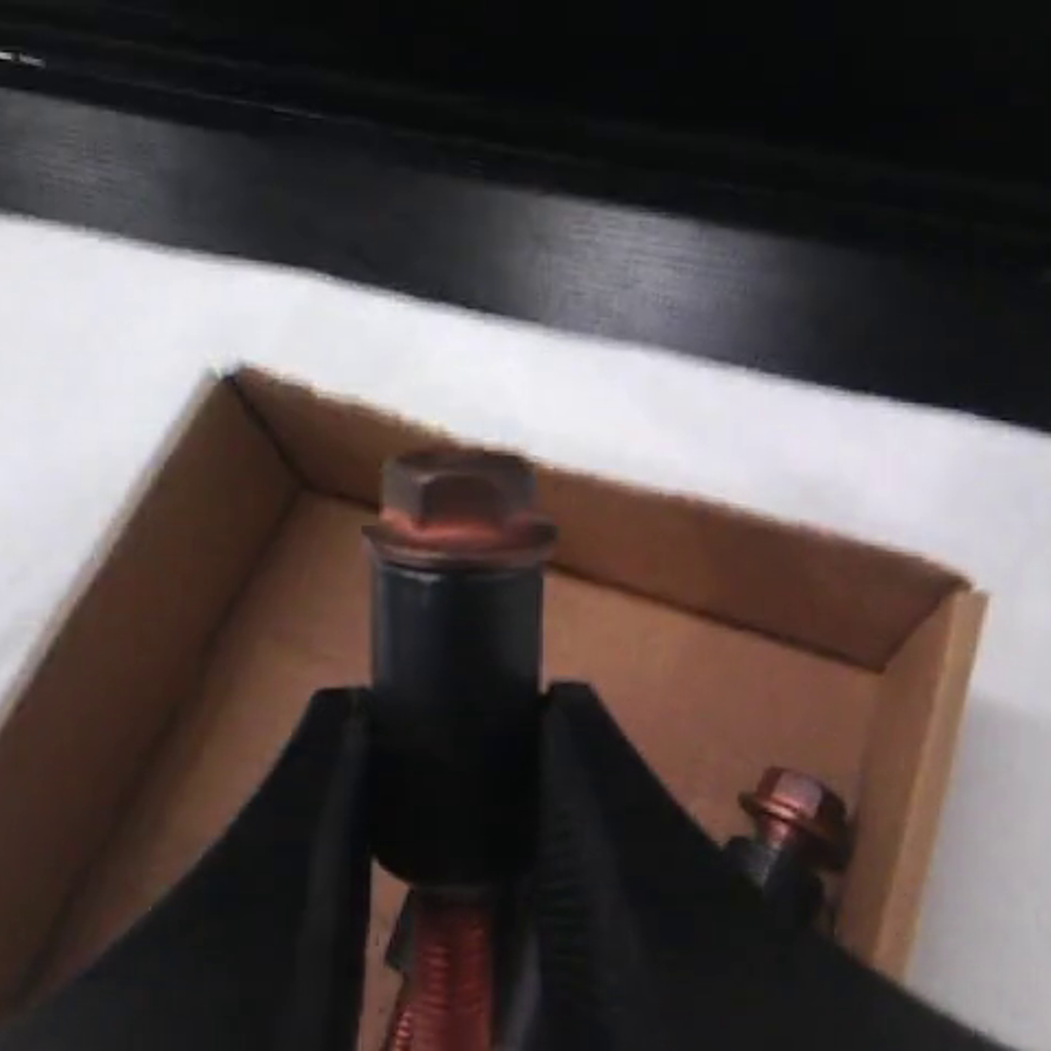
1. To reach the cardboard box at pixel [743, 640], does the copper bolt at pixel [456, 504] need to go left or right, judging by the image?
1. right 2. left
1
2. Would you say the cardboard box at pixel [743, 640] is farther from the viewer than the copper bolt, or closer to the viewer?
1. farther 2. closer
1
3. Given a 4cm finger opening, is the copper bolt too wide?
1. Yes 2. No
2
